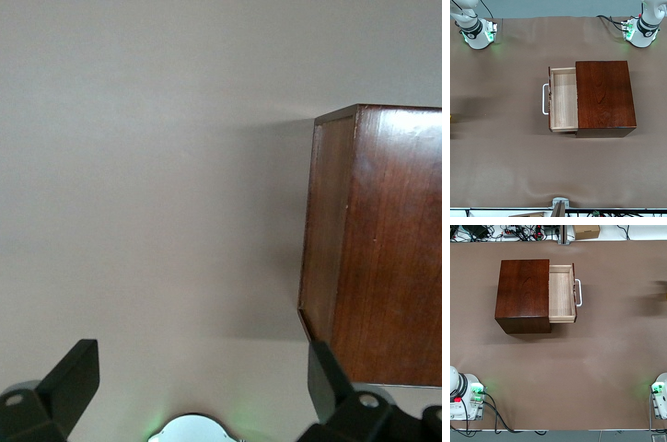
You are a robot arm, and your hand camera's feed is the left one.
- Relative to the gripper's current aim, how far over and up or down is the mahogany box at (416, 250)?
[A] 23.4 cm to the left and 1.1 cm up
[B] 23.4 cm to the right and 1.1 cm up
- B
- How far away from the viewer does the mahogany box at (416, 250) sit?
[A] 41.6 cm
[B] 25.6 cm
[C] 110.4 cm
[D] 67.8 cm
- A
